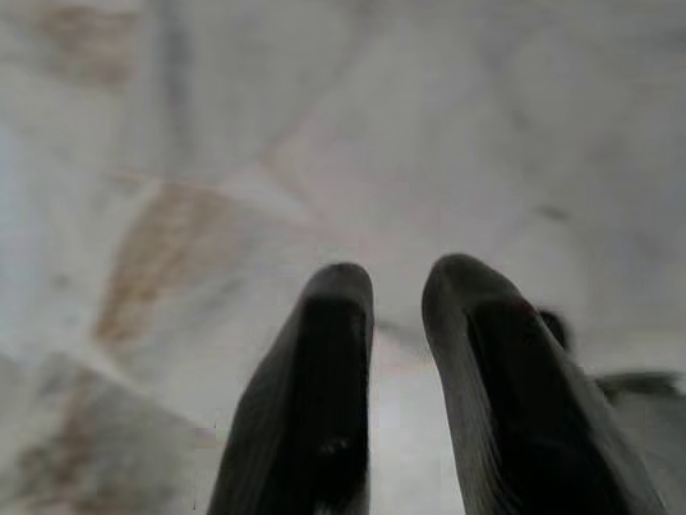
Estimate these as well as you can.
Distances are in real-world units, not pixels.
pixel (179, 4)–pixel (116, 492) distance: 77.5 cm
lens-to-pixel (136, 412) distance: 81.9 cm
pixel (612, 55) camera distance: 76.9 cm
